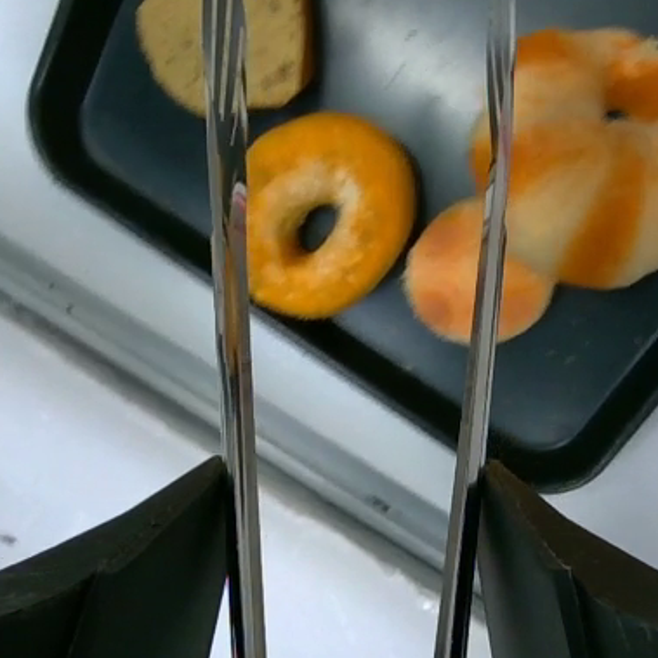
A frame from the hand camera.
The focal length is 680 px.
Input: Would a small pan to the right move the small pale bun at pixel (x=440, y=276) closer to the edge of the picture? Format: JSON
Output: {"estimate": "no"}
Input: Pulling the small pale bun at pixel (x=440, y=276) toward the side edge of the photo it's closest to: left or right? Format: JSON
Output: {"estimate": "right"}
